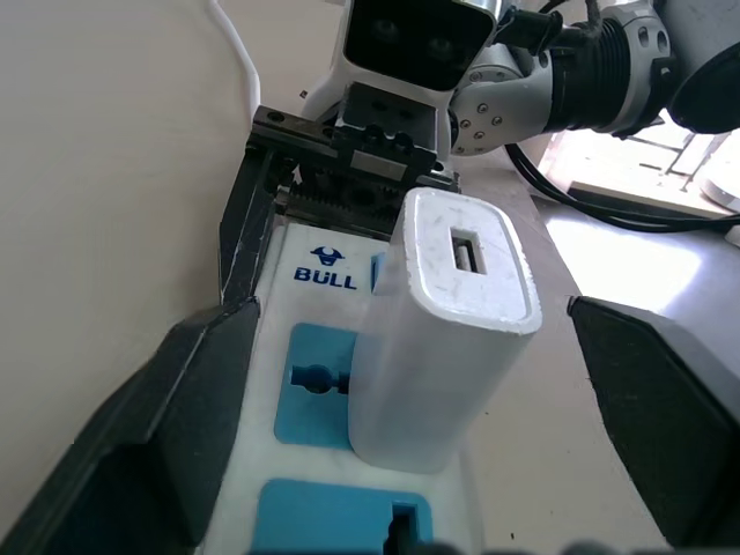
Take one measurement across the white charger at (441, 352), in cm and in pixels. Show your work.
True size ≈ 6.5 cm
Edge pixels: (401, 469), (492, 205)
Size in the image = √((492 - 401)² + (469 - 205)²) = 279 px
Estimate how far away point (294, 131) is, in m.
0.163
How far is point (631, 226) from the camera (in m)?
0.308
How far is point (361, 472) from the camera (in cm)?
10.0
